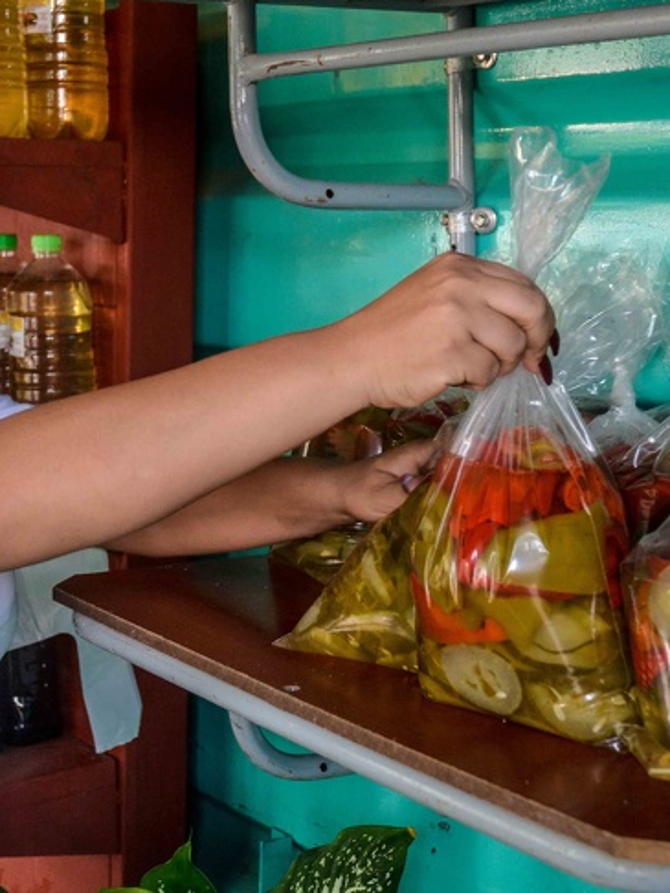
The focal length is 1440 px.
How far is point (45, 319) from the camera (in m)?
1.97
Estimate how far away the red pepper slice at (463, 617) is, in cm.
94.5
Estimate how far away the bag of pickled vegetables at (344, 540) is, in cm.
136.3
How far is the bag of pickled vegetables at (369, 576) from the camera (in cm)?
108.1
